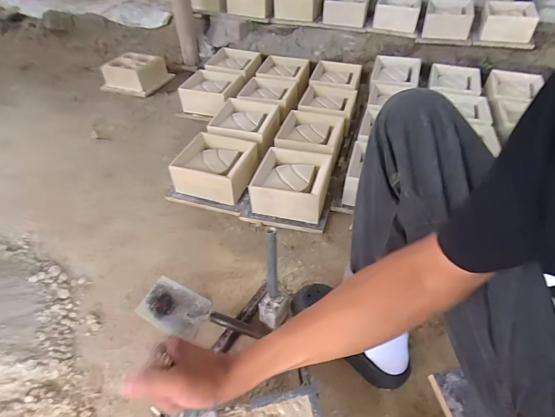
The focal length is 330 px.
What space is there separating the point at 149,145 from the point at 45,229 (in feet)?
1.420

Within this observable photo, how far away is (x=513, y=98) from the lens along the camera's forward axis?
52.95 inches

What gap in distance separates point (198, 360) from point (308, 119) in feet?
3.316

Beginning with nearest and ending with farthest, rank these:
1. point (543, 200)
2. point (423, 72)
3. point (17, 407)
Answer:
point (543, 200)
point (17, 407)
point (423, 72)

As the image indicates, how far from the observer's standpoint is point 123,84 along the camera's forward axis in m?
1.501

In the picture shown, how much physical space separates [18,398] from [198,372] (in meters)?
0.546

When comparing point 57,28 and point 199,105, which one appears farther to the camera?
point 57,28

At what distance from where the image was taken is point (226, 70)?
150.0 centimetres

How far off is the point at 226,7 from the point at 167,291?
142.2cm

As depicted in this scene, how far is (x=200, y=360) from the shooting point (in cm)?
34.3

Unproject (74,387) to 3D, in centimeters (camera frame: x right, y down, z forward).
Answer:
(-39.8, 35.3, 66.6)

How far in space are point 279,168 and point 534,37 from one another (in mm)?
1541

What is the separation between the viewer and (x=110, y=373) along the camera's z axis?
678 millimetres

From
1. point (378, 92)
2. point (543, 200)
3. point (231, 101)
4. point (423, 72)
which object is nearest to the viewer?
point (543, 200)

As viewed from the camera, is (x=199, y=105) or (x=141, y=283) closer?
(x=141, y=283)

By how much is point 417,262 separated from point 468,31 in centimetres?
180.3

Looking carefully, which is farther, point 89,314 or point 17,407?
point 89,314

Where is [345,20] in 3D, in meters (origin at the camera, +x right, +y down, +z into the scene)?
(0.349, -0.952, 1.684)

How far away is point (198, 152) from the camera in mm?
1084

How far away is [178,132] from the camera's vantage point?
4.230 ft

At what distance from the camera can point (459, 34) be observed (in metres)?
1.633

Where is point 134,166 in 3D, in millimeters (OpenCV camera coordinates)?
(-480, -139, 1154)

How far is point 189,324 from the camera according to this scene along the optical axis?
2.366 feet
